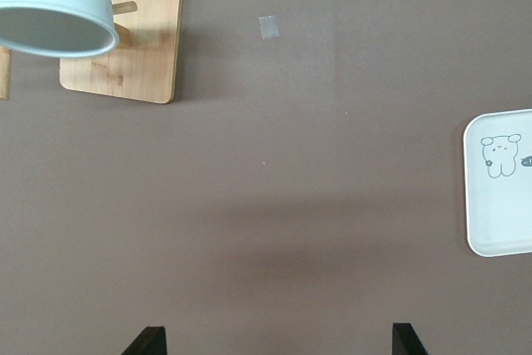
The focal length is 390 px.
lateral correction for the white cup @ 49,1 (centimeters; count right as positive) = -16.6
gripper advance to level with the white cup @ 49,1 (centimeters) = 11.2
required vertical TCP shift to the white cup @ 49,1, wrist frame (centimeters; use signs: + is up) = +18.1
